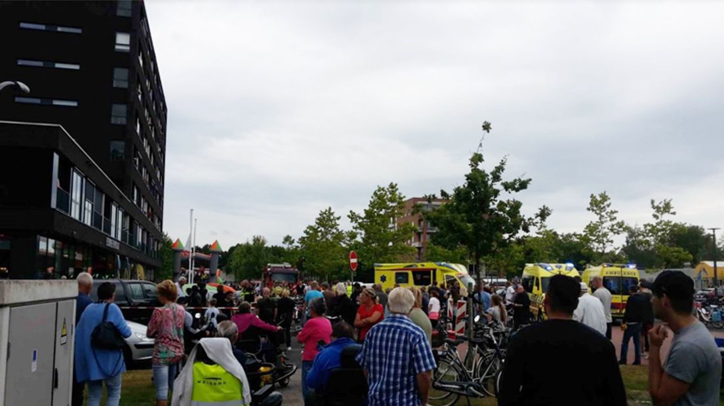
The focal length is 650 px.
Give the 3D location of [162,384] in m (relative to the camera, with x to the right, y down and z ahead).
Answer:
(-2.40, 2.19, 7.85)

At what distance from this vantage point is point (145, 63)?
58156 millimetres

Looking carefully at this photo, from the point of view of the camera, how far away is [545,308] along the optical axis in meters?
3.55

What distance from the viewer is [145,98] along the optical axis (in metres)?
58.7

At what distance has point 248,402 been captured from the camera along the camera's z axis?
215 inches

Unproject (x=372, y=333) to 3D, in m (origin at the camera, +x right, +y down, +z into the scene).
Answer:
(0.08, 1.00, 4.99)

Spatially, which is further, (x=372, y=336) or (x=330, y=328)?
(x=330, y=328)

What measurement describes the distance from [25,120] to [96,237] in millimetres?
17651

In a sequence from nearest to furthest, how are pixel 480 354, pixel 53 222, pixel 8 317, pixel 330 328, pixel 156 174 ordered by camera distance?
pixel 8 317
pixel 330 328
pixel 480 354
pixel 53 222
pixel 156 174

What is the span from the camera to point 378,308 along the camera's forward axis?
9734 millimetres

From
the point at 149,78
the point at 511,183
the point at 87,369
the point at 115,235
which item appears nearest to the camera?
the point at 87,369

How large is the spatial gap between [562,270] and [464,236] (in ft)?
54.4

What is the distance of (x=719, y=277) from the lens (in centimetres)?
7612

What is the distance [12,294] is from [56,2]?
169 feet

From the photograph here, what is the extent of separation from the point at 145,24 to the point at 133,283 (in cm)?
4698

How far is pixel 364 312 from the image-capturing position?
32.2ft

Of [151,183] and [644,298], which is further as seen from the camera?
[151,183]

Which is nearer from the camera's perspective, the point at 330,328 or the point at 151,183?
the point at 330,328

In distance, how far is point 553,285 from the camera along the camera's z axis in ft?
11.6

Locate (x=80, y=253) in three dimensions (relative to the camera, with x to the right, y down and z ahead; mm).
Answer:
(-15551, 2770, 36000)

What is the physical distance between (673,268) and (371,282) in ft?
85.5

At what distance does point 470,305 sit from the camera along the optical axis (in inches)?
483

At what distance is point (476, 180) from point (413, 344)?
8864 mm
